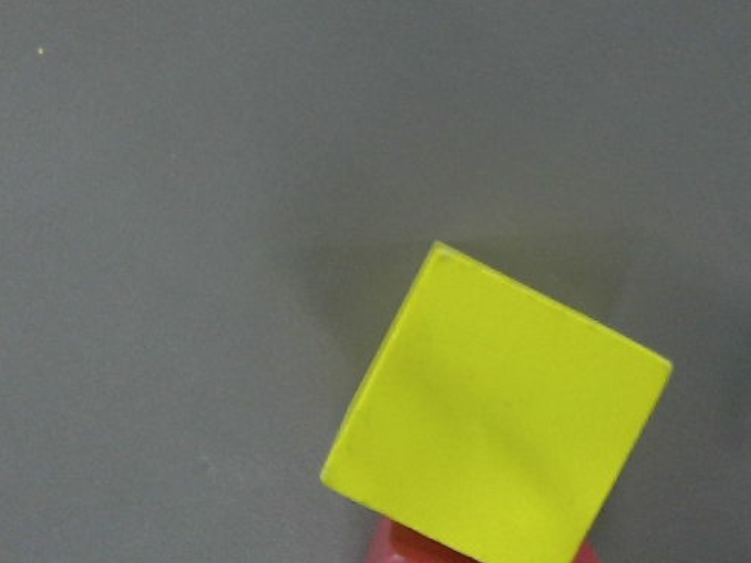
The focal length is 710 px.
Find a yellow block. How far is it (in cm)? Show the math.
Pixel: (497, 416)
Endpoints: (375, 360), (614, 481)
Size in pixels = √((614 − 375)² + (481 − 360)²) = 268 px
Physical size ≈ 5.0 cm
Depth = focal length × physical size ÷ size in pixels = 710 × 5.0 ÷ 268 = 13.2 cm
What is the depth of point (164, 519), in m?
0.182
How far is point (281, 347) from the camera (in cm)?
18.0
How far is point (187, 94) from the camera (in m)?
0.176
